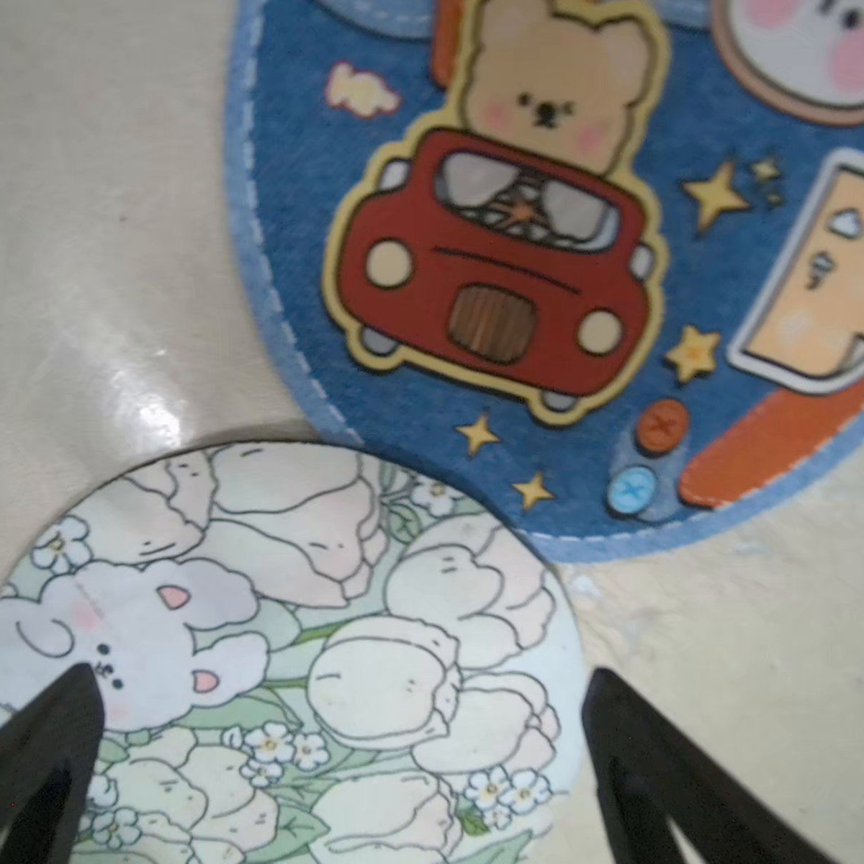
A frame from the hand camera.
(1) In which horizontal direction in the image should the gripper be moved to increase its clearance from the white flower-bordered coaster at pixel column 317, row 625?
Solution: right
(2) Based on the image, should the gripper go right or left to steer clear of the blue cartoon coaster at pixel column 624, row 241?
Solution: left
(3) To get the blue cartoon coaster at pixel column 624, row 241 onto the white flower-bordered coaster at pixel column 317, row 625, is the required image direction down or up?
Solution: down
